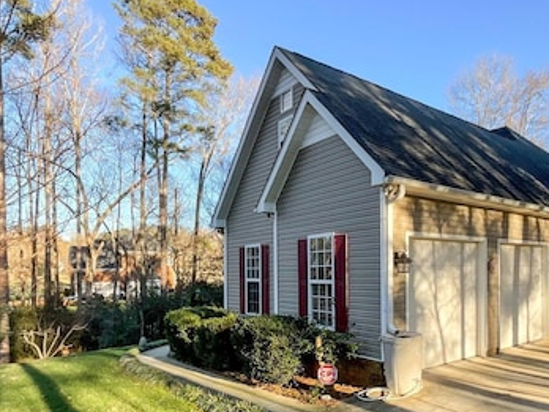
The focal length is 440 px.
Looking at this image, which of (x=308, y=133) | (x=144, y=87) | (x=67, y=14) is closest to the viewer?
(x=308, y=133)

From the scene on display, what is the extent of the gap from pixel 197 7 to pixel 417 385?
69.4 feet

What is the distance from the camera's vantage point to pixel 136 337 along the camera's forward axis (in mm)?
16539

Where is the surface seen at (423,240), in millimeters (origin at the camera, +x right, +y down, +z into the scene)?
(2635, 607, 7452)

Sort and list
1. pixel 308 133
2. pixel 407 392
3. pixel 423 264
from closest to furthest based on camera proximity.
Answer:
pixel 407 392 → pixel 423 264 → pixel 308 133

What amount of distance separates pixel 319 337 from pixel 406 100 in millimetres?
8006

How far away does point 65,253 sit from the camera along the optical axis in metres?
32.8

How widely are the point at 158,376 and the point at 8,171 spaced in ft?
16.6

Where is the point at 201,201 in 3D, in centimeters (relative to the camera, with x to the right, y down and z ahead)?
(-389, -12, 2601)

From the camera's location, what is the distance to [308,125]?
8.89m

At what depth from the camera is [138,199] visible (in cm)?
2327

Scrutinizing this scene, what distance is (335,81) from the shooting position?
10.3 m

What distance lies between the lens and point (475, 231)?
8223 millimetres

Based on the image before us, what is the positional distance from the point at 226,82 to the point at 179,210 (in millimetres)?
7229

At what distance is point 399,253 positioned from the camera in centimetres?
689

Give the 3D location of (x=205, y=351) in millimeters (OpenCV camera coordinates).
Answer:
(-1320, 2908, 8788)

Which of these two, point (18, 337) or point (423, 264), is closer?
point (423, 264)

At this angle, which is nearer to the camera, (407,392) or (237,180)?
(407,392)

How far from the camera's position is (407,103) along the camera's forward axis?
12.1 metres

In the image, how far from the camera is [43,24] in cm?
428

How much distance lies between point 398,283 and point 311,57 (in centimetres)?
675

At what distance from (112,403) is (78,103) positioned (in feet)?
54.7
